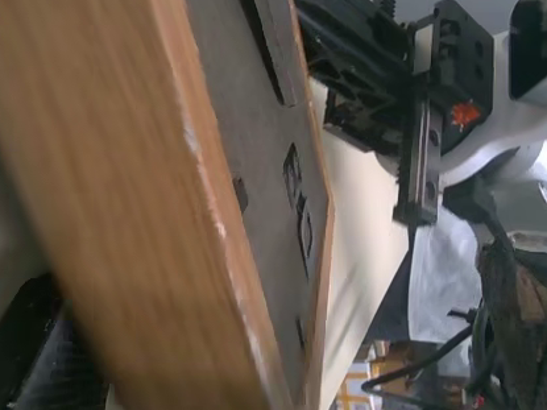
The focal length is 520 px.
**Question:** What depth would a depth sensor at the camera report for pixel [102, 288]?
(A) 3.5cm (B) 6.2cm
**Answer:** B

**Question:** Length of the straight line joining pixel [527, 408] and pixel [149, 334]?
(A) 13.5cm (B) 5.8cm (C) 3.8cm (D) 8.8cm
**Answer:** B

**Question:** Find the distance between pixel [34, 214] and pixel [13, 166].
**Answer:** 0.6cm

